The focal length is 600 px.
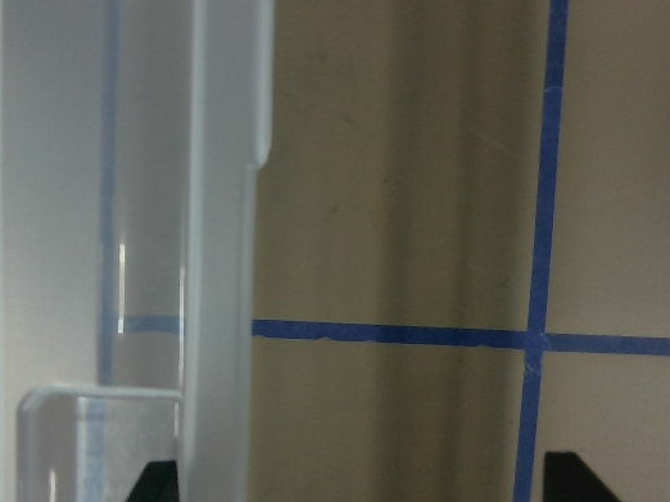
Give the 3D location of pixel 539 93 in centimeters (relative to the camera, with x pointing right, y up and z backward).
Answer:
(10.8, 8.3, -31.9)

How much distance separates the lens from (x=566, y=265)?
32.7 cm

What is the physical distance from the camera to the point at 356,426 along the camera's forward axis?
1.078 feet

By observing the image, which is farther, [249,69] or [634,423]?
[634,423]

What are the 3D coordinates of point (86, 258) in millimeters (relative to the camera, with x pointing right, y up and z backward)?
(-133, -4, -315)

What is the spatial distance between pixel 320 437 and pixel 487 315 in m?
0.113

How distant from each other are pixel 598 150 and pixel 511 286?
0.086m

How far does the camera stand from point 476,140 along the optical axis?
12.59 inches

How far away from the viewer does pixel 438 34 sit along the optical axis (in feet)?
1.033

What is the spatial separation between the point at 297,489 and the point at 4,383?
170mm

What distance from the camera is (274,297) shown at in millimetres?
321

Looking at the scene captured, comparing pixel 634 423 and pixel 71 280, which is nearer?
pixel 71 280

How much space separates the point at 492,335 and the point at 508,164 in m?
0.092

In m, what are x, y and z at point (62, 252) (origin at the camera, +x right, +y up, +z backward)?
(-0.145, -0.001, -0.314)

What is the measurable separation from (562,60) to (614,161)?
60 millimetres

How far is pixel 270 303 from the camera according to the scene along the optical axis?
1.054 ft

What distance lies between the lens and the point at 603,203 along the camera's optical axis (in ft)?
1.068

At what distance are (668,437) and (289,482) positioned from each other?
0.212 m

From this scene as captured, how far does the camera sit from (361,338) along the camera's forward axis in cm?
32.5

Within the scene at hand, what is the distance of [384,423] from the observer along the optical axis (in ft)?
1.080
